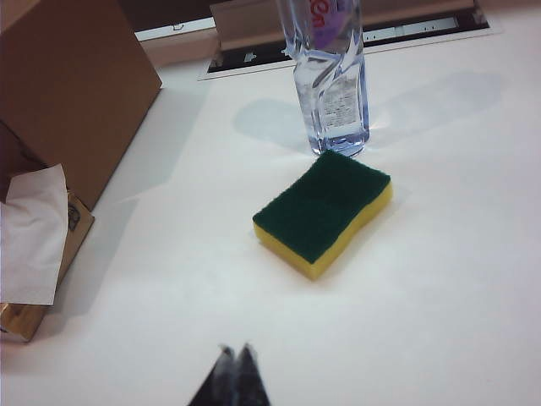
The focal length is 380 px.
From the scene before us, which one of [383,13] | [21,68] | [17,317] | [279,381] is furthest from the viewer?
[383,13]

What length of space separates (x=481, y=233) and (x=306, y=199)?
0.452ft

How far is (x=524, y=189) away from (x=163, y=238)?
1.045 ft

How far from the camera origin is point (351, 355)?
0.261 m

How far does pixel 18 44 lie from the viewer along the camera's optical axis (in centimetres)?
34.1

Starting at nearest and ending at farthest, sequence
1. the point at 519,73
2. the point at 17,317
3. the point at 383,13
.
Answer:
the point at 17,317 → the point at 519,73 → the point at 383,13

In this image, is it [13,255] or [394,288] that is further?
[13,255]

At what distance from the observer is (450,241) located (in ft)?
0.980

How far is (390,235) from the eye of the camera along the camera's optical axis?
1.032 ft

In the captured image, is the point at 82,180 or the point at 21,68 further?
the point at 82,180

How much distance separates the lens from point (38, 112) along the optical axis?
36.0 centimetres

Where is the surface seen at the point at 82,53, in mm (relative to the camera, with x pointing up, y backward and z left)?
(158, -412, 206)

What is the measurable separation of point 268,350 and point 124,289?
0.483 feet

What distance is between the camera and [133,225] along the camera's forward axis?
1.287 feet

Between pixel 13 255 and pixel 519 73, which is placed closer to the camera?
pixel 13 255

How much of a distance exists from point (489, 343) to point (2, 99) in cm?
41.7

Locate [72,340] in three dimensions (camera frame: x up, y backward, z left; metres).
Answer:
(-0.115, -0.321, 0.169)

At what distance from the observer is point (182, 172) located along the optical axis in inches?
16.91

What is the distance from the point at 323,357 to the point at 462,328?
0.310 feet

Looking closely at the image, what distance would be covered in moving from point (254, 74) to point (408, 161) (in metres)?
0.266

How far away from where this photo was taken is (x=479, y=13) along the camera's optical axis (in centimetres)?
49.3

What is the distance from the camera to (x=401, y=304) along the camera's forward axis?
0.905 ft

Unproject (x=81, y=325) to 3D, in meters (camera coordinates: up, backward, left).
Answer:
(-0.105, -0.328, 0.165)
